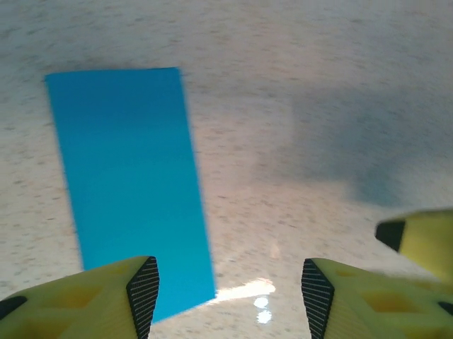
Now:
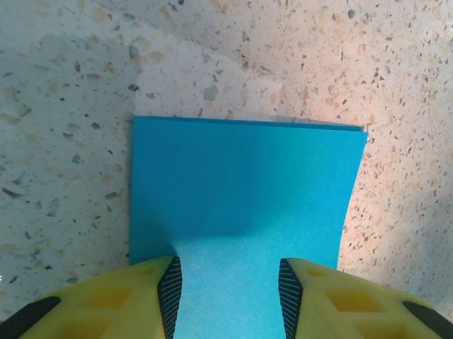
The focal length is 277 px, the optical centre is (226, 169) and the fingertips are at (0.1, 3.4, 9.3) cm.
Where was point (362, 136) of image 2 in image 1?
[175, 73]
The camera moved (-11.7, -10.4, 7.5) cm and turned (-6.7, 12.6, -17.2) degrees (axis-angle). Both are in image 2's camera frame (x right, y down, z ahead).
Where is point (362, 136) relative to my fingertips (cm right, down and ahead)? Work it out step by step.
Same point in image 1: (175, 73)
Lens distortion: small
With the camera's turn undone = (175, 73) rotated by (6.7, -12.6, 17.2) degrees = (145, 7)
Disparity in x = 145 − 362 = -217 px
Pixels from centre = 145 − 226 = -81 px
Depth = (focal length × move right − pixels from centre × move ahead) ÷ disparity = (277 × (-11.7) − (-81) × 7.5) ÷ (-217) = (-3240.9 − (-607.5)) ÷ (-217) = -2633.4 ÷ (-217) = 12.1 cm
Right of the camera = (x − centre x) × depth ÷ focal length = (362 − 226) × 12.1 ÷ 277 = 5.9 cm
Down from the camera = (y − centre y) × depth ÷ focal length = (136 − 169) × 12.1 ÷ 277 = -1.4 cm
Offset = (right, down, depth) − fingertips = (5.9, -1.4, 12.1) − (0.1, 3.4, 9.3) = (5.8, -4.8, 2.8) cm
Would closing now pinch that exact spot? no
